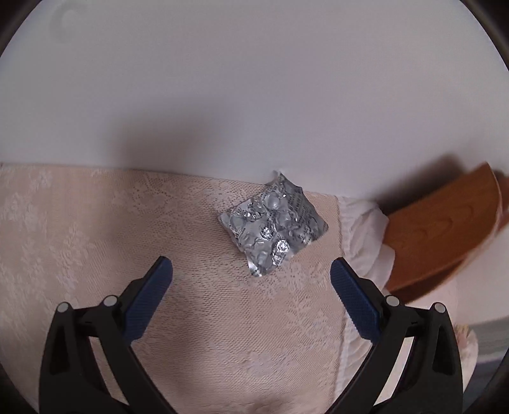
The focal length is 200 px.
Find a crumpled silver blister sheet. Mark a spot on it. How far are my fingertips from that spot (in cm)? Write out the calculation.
Where the fingertips would meet: at (250, 258), depth ≈ 13.1 cm
Crumpled silver blister sheet: at (274, 223), depth ≈ 19.0 cm
Ahead = object depth - fingertip depth = 19.0 - 13.1 = 5.9 cm
Right of the fingertips ≈ 2.3 cm
Down from the fingertips ≈ -1.9 cm
Distance = √(ahead² + right² + down²) = √(5.9² + 2.3² + (-1.9)²) = 6.6 cm
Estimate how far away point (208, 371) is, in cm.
12.6
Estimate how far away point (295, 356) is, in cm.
15.1
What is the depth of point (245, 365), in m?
0.14
